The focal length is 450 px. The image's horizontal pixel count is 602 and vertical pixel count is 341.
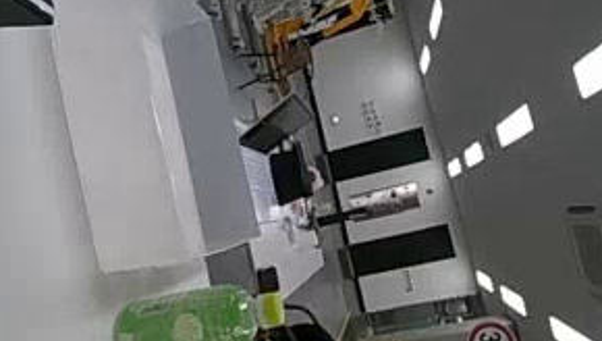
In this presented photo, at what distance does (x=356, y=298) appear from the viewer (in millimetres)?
8494

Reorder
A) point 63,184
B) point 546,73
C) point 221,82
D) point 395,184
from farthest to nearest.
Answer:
point 395,184, point 546,73, point 221,82, point 63,184

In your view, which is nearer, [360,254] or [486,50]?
[486,50]

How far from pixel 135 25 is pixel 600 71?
11.643 feet

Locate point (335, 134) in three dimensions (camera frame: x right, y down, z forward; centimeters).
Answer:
(62.2, -66.9, 851.3)

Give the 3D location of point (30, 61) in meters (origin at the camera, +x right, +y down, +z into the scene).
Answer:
(-0.236, -0.095, 0.383)

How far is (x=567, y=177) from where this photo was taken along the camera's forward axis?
13.971 feet

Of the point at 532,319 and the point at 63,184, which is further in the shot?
the point at 532,319

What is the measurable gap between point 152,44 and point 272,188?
1032 millimetres

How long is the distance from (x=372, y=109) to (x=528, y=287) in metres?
3.995

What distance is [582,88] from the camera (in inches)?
135.59

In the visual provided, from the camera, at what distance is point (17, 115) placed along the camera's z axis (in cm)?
35.0

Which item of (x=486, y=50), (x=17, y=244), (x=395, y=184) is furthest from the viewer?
(x=395, y=184)

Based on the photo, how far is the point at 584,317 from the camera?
456.0 cm

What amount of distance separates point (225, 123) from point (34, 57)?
30.0cm

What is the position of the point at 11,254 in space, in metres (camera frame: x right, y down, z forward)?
(-0.208, 0.060, 0.308)

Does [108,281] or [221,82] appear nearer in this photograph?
[108,281]

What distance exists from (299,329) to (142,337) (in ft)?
4.724

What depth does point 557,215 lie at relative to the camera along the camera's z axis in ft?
15.281

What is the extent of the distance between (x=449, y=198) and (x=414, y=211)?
663 millimetres

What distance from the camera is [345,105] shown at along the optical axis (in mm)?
8512

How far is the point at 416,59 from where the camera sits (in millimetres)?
8425

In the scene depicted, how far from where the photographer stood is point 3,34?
0.358 m
